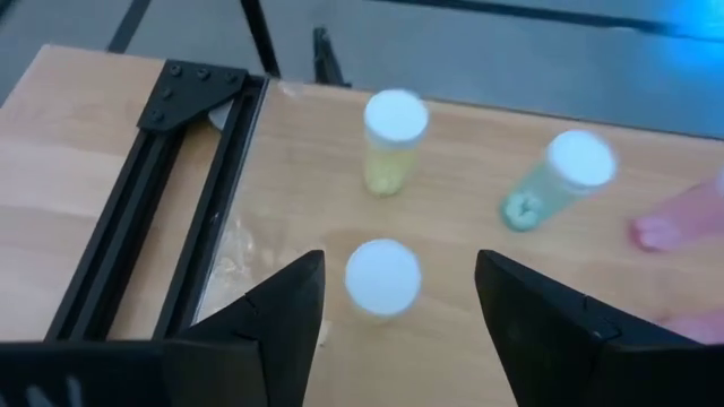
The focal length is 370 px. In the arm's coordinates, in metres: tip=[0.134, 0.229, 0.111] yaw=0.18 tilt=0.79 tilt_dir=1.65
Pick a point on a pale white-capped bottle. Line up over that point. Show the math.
Pale white-capped bottle: pixel (382, 275)
Going straight down, the gripper lands at: (389, 285)
Gap right in the picture ≈ -0.001 m
Gap up in the picture ≈ 0.003 m
Picture right, in the arm's axes = (cos(yaw), sin(yaw)) = (cos(0.18), sin(0.18)) = (0.984, 0.179)
Picture up, in the arm's axes = (-sin(yaw), cos(yaw)) = (-0.179, 0.984)
Move = gap right × picture right + gap up × picture up = -0.001 × (0.984, 0.179) + 0.003 × (-0.179, 0.984) = (-0.002, 0.003) m
New position = tip + move = (0.134, 0.229) + (-0.002, 0.003) = (0.132, 0.232) m
Length of the move = √((-0.002)² + 0.003²) = 0.004 m
Already lined up (within 0.02 m)? 0.004 < 0.02, so yes
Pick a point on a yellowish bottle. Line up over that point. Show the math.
Yellowish bottle: pixel (394, 143)
Going straight down, the gripper lands at: (389, 285)
Gap right in the picture ≈ 0.005 m
Gap up in the picture ≈ 0.060 m
Picture right, in the arm's axes = (cos(yaw), sin(yaw)) = (cos(0.18), sin(0.18)) = (0.984, 0.179)
Picture up, in the arm's axes = (-sin(yaw), cos(yaw)) = (-0.179, 0.984)
Move = gap right × picture right + gap up × picture up = 0.005 × (0.984, 0.179) + 0.060 × (-0.179, 0.984) = (-0.006, 0.060) m
New position = tip + move = (0.134, 0.229) + (-0.006, 0.060) = (0.128, 0.289) m
Length of the move = √((-0.006)² + 0.060²) = 0.060 m
Already lined up (within 0.02 m)? 0.060 ≥ 0.02, so no
